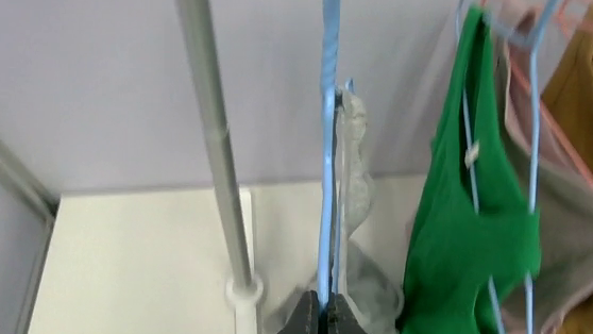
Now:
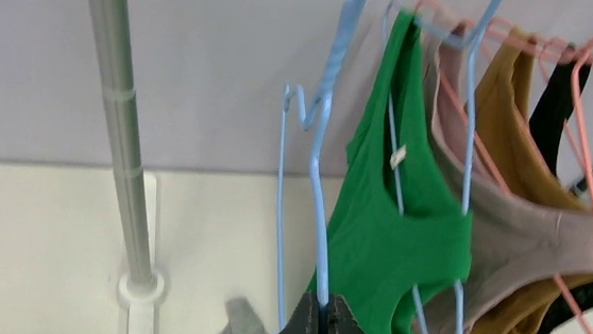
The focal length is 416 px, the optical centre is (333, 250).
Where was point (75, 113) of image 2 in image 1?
[182, 143]
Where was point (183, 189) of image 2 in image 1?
[274, 200]
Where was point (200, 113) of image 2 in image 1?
[285, 130]
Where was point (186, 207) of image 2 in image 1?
[278, 216]
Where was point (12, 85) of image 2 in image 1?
[134, 127]
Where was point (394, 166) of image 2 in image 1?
[469, 163]
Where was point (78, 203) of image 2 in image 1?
[188, 220]
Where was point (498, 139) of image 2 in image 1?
[582, 123]
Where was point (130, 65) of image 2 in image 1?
[224, 106]
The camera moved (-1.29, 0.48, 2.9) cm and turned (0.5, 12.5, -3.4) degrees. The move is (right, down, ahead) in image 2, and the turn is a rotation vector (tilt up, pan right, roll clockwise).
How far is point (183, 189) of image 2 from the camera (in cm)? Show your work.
In image 1: (274, 200)
Lens distortion: small
Corrected for the turn = (274, 200) rotated by (-0.5, -12.5, 3.4) degrees = (180, 195)
Disparity in y = 195 - 189 = 6 px, too small to triangulate
Depth by eye ≈ 65.0 cm
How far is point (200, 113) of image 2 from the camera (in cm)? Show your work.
In image 1: (285, 130)
Lens distortion: small
Corrected for the turn = (285, 130) rotated by (-0.5, -12.5, 3.4) degrees = (197, 123)
Disparity in y = 123 - 113 = 10 px
Pixels from centre = 123 - 250 = -127 px
Depth = (focal length × move down - pixels from centre × move ahead) / disparity = (416 × 0.48 - (-127) × 2.9) / 10 = (199.68 - (-368.3)) / 10 = 567.98 / 10 = 56.8 cm
